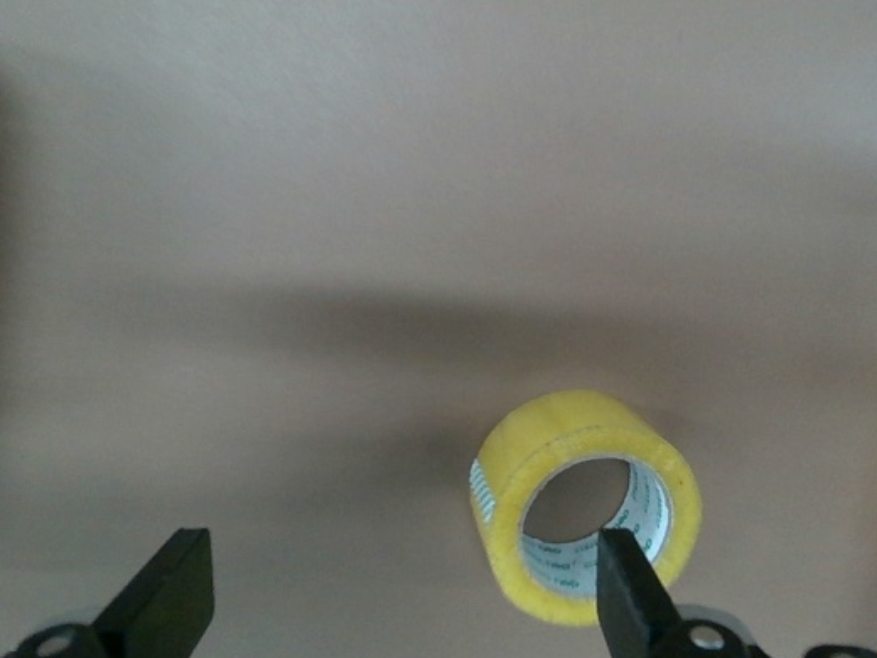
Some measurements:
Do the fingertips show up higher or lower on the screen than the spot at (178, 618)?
Higher.
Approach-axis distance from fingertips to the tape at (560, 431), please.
14.9 centimetres.
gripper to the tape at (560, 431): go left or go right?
Right.
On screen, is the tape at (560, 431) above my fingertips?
Yes.
